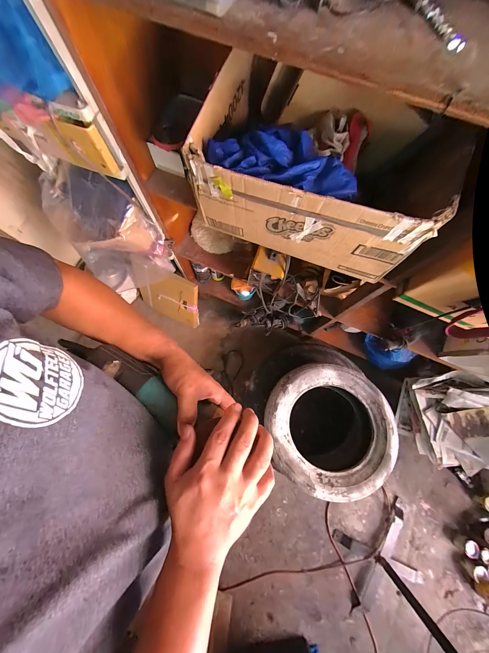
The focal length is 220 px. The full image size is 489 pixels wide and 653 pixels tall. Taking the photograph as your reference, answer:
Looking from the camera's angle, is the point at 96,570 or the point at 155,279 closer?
the point at 96,570

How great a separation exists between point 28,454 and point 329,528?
5.158 feet

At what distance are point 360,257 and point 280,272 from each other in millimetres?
308

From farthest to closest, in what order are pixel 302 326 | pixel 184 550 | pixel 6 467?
pixel 302 326 → pixel 184 550 → pixel 6 467

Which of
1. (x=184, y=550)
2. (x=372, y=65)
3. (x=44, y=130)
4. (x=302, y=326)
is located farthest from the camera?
(x=302, y=326)

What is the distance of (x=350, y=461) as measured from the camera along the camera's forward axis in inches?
39.22

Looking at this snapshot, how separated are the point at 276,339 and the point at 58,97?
1.211 meters

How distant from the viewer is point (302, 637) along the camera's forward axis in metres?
1.038

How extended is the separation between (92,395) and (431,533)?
5.928 ft

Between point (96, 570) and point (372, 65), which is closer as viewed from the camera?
point (96, 570)

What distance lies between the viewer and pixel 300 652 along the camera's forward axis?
1033 mm

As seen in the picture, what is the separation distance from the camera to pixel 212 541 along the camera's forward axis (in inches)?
9.25

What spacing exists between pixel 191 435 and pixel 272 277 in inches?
24.60

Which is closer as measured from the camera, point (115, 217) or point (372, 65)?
point (372, 65)

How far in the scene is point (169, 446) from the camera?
0.972 feet

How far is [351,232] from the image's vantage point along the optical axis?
0.426 m

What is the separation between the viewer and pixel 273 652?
3.471ft

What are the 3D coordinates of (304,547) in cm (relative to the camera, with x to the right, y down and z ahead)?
(31.9, 116.7, 118.0)

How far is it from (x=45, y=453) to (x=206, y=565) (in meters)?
0.192

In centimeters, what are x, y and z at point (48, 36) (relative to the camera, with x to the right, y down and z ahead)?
(-32.1, -47.4, 36.6)

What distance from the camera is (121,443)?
0.853 feet

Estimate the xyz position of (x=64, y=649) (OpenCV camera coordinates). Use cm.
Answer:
(-12.9, 23.1, 16.0)

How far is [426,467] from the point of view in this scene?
117.2 centimetres
